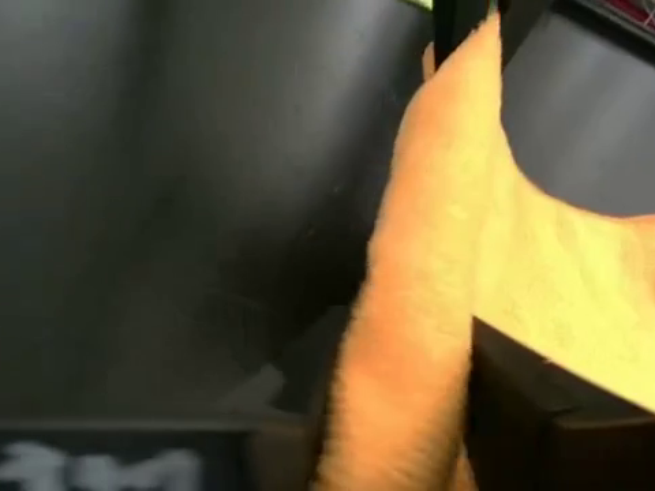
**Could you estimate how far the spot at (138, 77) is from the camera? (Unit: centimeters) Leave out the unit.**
16.5

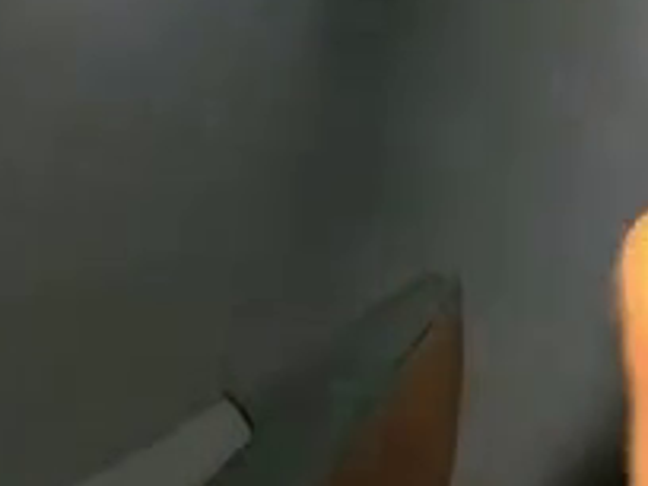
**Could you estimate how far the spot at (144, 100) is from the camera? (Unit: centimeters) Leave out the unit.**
22.1

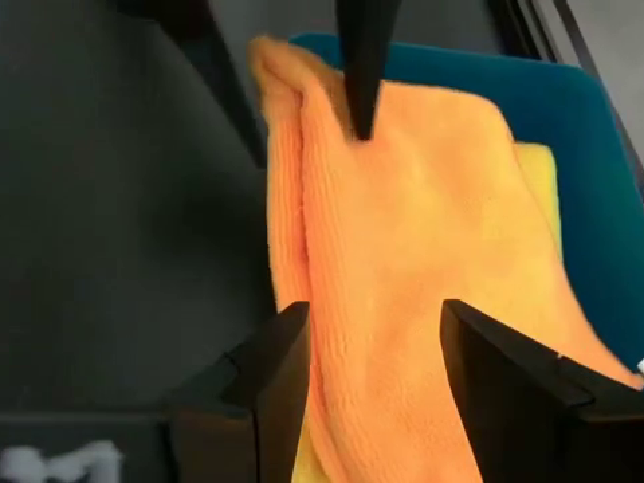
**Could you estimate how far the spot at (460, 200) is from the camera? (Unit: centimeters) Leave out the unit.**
19.1

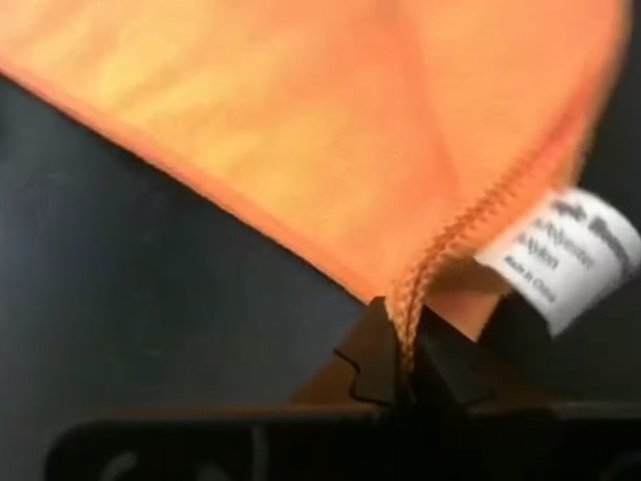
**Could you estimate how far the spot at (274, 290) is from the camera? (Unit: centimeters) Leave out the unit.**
14.4

